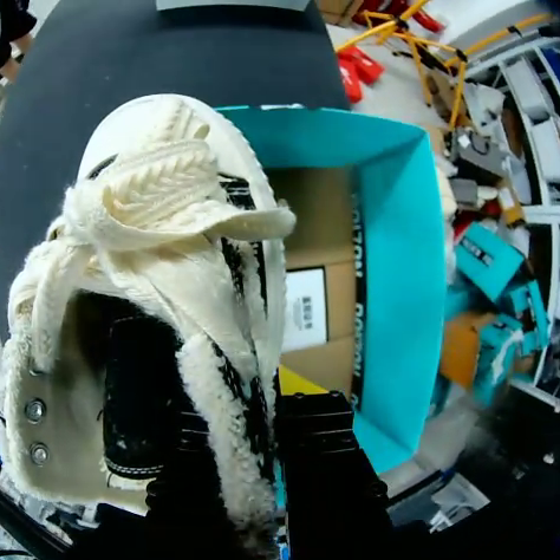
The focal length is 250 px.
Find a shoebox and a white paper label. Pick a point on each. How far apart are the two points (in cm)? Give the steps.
Shoebox: at (378, 248), depth ~ 29.0 cm
White paper label: at (305, 300), depth ~ 34.0 cm
Difference in the image plane ~ 11.0 cm
Depth difference = 34.0 - 29.0 = 5.0 cm
Distance = sqrt(difference in the image plane**2 + depth difference**2) = sqrt(11.0**2 + 5.0**2) = 12.1 cm
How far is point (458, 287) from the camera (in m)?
1.110
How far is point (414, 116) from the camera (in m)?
1.131
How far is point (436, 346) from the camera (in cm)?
21.4
